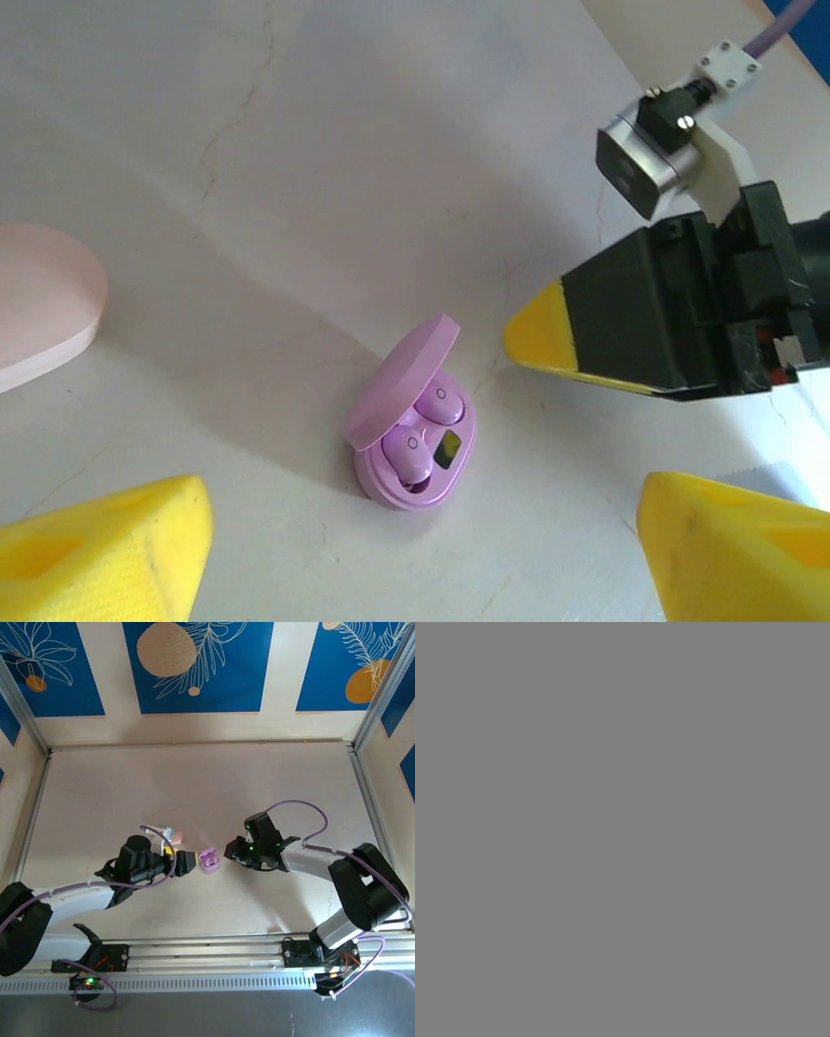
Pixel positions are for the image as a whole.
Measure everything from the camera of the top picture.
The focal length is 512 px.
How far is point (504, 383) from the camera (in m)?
0.253
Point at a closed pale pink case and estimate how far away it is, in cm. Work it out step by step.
Pixel: (37, 318)
Endpoints: (55, 229), (55, 369)
Size in the image = 369 − 229 = 140 px
Real size ≈ 4.0 cm
Distance = focal length × real size / size in the image = 512 × 4.0 / 140 = 14.6 cm
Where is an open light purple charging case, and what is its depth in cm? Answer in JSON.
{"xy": [390, 486], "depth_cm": 17.5}
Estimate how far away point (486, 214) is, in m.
0.309
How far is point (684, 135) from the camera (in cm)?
20.1
